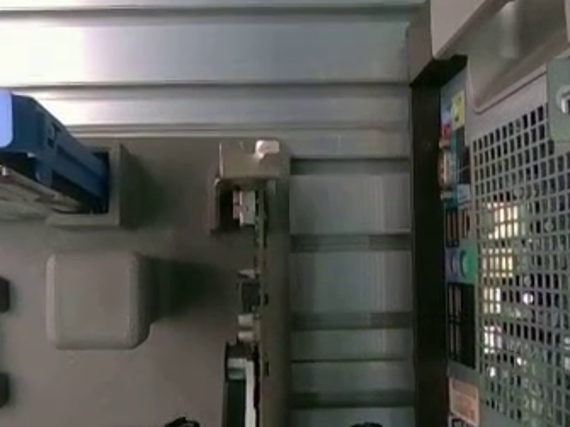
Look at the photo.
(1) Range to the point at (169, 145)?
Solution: Approximately 33.7 cm
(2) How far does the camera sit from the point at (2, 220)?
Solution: Approximately 32.5 cm
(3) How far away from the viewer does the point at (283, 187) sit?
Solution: Approximately 34.2 cm
